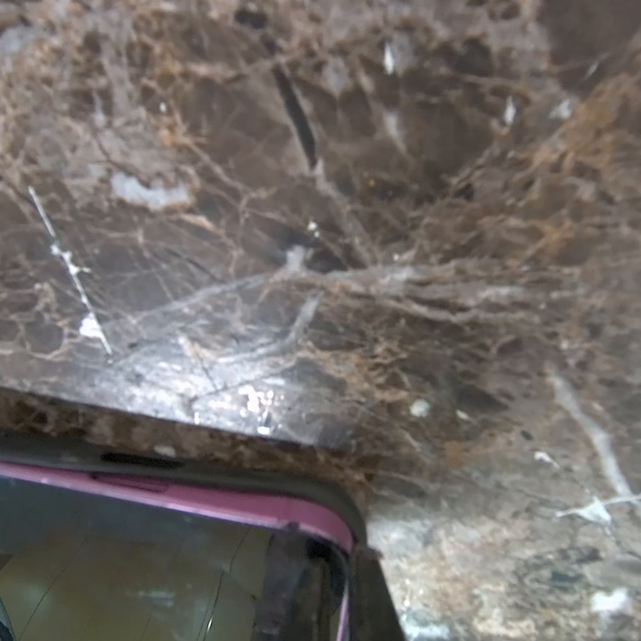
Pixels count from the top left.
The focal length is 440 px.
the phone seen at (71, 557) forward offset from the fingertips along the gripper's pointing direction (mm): 17
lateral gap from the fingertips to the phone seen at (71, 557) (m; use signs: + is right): -0.070
